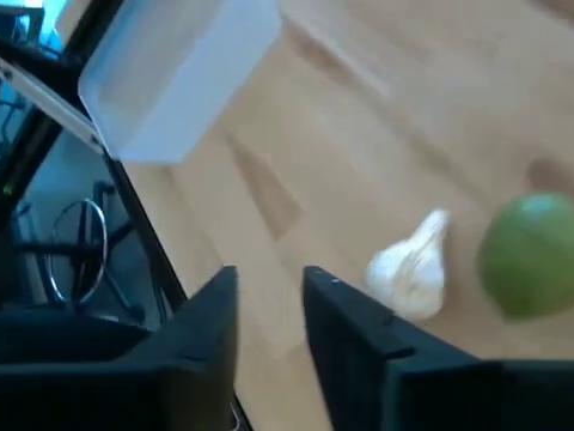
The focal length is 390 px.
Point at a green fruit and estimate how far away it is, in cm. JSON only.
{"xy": [538, 254], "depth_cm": 16.6}
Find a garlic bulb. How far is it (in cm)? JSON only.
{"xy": [413, 269], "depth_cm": 20.4}
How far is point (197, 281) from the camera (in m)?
0.342
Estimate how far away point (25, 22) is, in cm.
161.1
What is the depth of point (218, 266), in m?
0.330
